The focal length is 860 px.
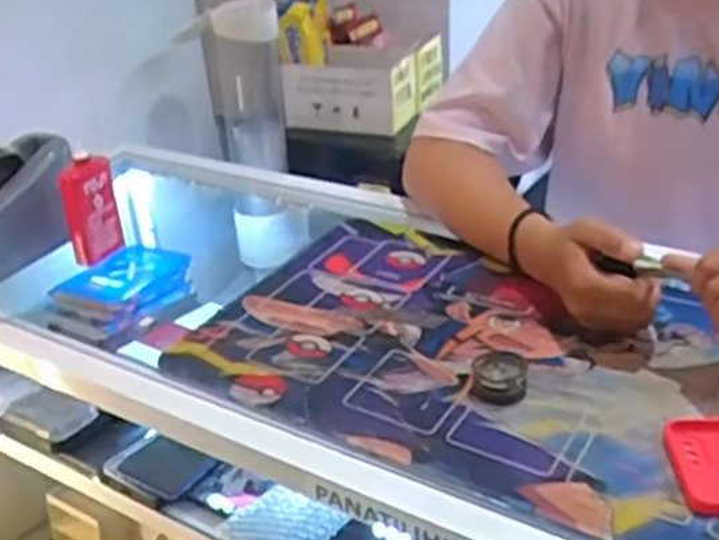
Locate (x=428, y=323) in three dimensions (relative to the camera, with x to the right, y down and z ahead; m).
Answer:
(0.056, 0.043, 0.704)

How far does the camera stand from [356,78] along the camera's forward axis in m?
1.107

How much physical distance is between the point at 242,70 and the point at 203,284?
1.073 feet

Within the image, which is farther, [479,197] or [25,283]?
[25,283]

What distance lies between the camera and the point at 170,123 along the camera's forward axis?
1151 millimetres

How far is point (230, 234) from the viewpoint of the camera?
1152mm

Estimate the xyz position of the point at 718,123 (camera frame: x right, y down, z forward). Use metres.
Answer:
(0.317, -0.130, 0.776)

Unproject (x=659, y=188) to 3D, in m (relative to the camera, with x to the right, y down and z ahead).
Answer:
(0.299, -0.081, 0.873)

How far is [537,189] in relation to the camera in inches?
37.23

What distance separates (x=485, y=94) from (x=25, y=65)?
21.08 inches

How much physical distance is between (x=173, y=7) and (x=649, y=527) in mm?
855

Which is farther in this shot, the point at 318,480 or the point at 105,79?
the point at 105,79

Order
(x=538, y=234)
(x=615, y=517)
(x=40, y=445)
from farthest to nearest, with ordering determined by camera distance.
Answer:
(x=40, y=445) → (x=538, y=234) → (x=615, y=517)

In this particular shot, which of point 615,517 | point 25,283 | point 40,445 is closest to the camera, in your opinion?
point 615,517

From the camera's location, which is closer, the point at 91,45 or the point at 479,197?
the point at 479,197

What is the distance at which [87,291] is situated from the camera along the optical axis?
3.306 feet

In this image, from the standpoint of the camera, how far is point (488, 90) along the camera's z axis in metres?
0.856

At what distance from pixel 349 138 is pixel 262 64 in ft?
0.597

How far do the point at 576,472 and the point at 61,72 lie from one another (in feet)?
2.523

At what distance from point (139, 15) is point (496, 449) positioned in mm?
721

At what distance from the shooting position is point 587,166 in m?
0.889

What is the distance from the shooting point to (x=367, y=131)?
1.148 metres

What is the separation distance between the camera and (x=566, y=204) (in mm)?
937
